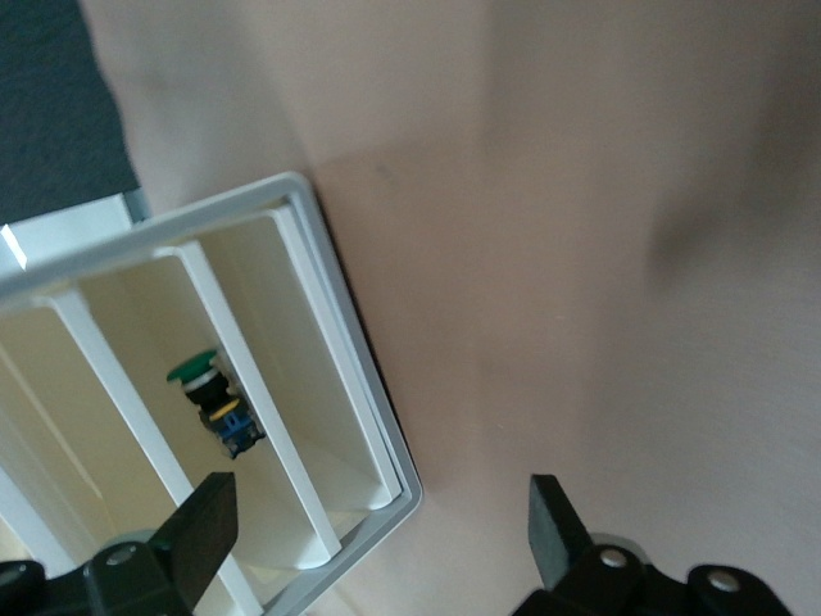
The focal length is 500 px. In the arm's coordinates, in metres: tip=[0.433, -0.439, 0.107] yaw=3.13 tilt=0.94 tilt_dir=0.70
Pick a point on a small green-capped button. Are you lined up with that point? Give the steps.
Small green-capped button: pixel (209, 392)
Where the gripper would land, going straight down: (570, 341)
Offset right in the image ≈ -0.220 m
Offset up in the image ≈ -0.119 m
Image right, in the arm's axes = (cos(yaw), sin(yaw)) = (cos(3.13), sin(3.13)) = (-1.000, 0.012)
Image up, in the arm's axes = (-sin(yaw), cos(yaw)) = (-0.012, -1.000)
Move = offset right · image right + offset up · image up = -0.220 · (-1.000, 0.012) + (-0.119) · (-0.012, -1.000) = (0.221, 0.116) m
Target = tip + move = (0.433, -0.439) + (0.221, 0.116) = (0.654, -0.323) m
Length of the move = √(0.221² + 0.116²) = 0.250 m
Lined up (within 0.02 m)? 0.250 ≥ 0.02, so no
